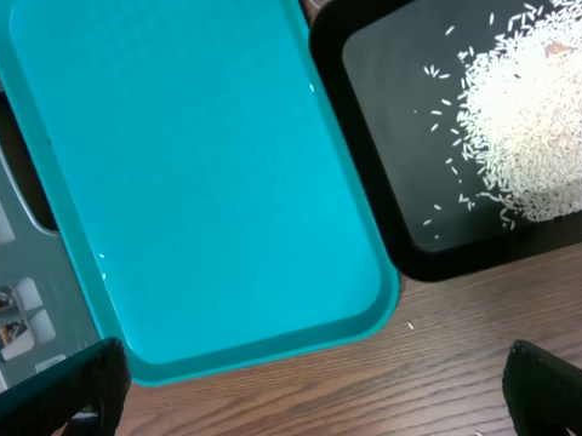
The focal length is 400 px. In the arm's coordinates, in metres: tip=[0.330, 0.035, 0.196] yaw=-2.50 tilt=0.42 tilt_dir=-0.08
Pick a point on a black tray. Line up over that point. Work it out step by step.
Black tray: at (399, 153)
Going straight down, the gripper lands at: (405, 224)
Error right in the picture: about -0.005 m
Error up in the picture: about 0.050 m
Picture right, in the arm's axes = (cos(yaw), sin(yaw)) = (cos(-2.50), sin(-2.50)) = (-0.801, -0.598)
Picture up, in the arm's axes = (-sin(yaw), cos(yaw)) = (0.598, -0.801)
Move = error right * picture right + error up * picture up = -0.005 * (-0.801, -0.598) + 0.050 * (0.598, -0.801) = (0.034, -0.037) m
New position = tip + move = (0.330, 0.035) + (0.034, -0.037) = (0.364, -0.002) m
Distance to move = sqrt(0.034^2 + (-0.037)^2) = 0.050 m
Lined up already (within 0.02 m)? 0.050 >= 0.02, so no
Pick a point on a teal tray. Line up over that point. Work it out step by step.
Teal tray: at (238, 276)
Going straight down, the gripper lands at: (405, 224)
Error right in the picture: about -0.138 m
Error up in the picture: about -0.055 m
Picture right, in the arm's axes = (cos(yaw), sin(yaw)) = (cos(-2.50), sin(-2.50)) = (-0.801, -0.598)
Picture up, in the arm's axes = (-sin(yaw), cos(yaw)) = (0.598, -0.801)
Move = error right * picture right + error up * picture up = -0.138 * (-0.801, -0.598) + (-0.055) * (0.598, -0.801) = (0.078, 0.127) m
New position = tip + move = (0.330, 0.035) + (0.078, 0.127) = (0.408, 0.162) m
Distance to move = sqrt(0.078^2 + 0.127^2) = 0.149 m
Lined up already (within 0.02 m)? 0.149 >= 0.02, so no
